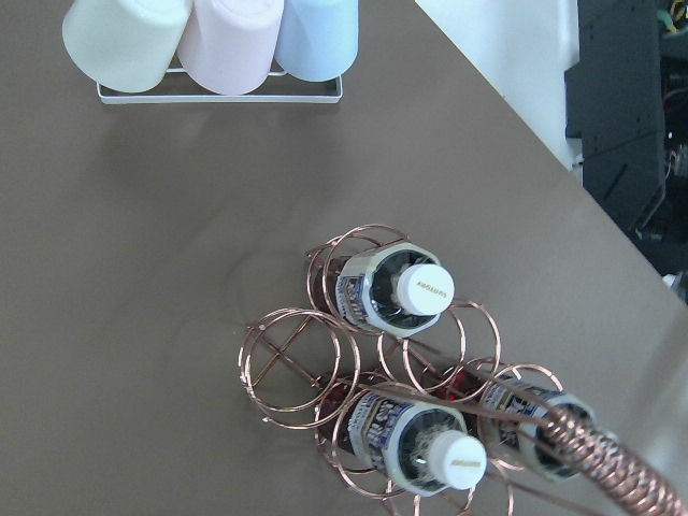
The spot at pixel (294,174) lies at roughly 0.499 meters from the camera.
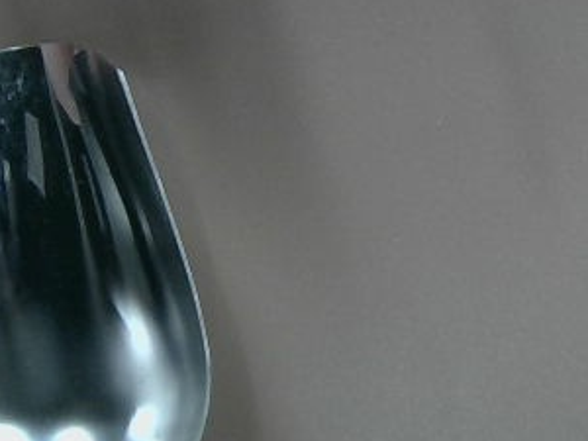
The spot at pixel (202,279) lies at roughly 0.294 meters from the camera.
